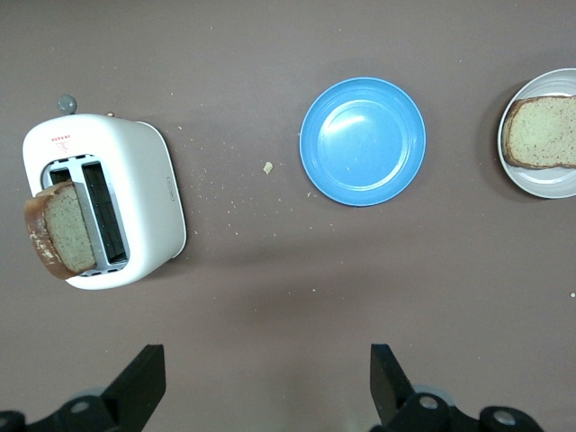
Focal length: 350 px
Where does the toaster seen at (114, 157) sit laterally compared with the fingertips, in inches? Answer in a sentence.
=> Seen from the wrist camera, the toaster seen at (114, 157) is offset from the fingertips by 8.1 inches to the left.
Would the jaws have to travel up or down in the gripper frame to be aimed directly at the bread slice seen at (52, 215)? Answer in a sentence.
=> For pointing at the bread slice seen at (52, 215), the required vertical shift in the gripper's frame is up.
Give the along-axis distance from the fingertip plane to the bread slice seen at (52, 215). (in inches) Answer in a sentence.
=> The approach-axis offset between the TCP and the bread slice seen at (52, 215) is 8.7 inches.
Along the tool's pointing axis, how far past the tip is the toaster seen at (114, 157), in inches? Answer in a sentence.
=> Along the tool axis, the toaster seen at (114, 157) sits beyond the tool tip by 10.6 inches.
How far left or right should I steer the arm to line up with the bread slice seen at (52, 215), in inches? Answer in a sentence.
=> With respect to the gripper tips, the lateral displacement of the bread slice seen at (52, 215) is 9.9 inches to the left.
